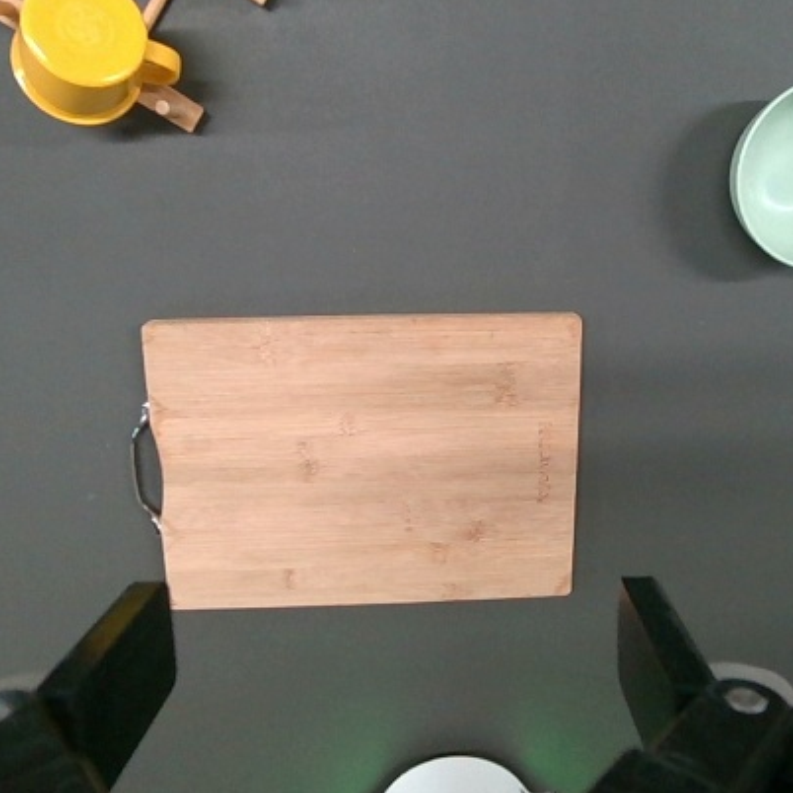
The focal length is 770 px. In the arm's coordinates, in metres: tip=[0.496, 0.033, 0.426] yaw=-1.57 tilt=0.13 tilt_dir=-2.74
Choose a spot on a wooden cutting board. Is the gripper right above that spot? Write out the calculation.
Wooden cutting board: pixel (371, 458)
Where the gripper would land: (404, 307)
Offset right in the picture ≈ -0.030 m
Offset up in the picture ≈ -0.118 m
Picture right, in the arm's axes = (cos(yaw), sin(yaw)) = (cos(-1.57), sin(-1.57)) = (0.001, -1.000)
Picture up, in the arm's axes = (-sin(yaw), cos(yaw)) = (1.000, 0.001)
Move = offset right × picture right + offset up × picture up = -0.030 × (0.001, -1.000) + (-0.118) × (1.000, 0.001) = (-0.118, 0.030) m
Target = tip + move = (0.496, 0.033) + (-0.118, 0.030) = (0.378, 0.063) m
Length of the move = √((-0.118)² + 0.030²) = 0.122 m
Lined up (within 0.02 m)? 0.122 ≥ 0.02, so no
